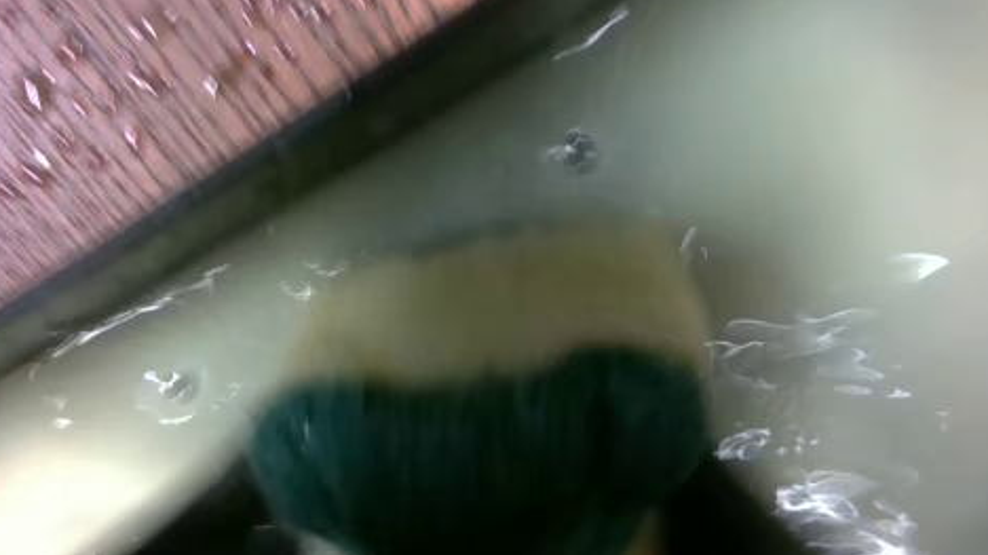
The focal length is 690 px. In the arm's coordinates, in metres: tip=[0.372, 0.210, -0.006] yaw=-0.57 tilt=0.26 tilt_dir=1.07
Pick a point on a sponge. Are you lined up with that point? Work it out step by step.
Sponge: at (482, 433)
Going straight down, the gripper lands at: (473, 432)
Offset right in the image: about 0.001 m
Offset up in the image: about 0.009 m
Image right, in the arm's axes = (cos(yaw), sin(yaw)) = (cos(-0.57), sin(-0.57)) = (0.842, -0.540)
Image up, in the arm's axes = (-sin(yaw), cos(yaw)) = (0.540, 0.842)
Move = offset right * image right + offset up * image up = 0.001 * (0.842, -0.540) + 0.009 * (0.540, 0.842) = (0.006, 0.007) m
Target = tip + move = (0.372, 0.210) + (0.006, 0.007) = (0.378, 0.217) m
Distance to move = sqrt(0.006^2 + 0.007^2) = 0.009 m
Lined up (within 0.02 m)? 0.009 < 0.02, so yes
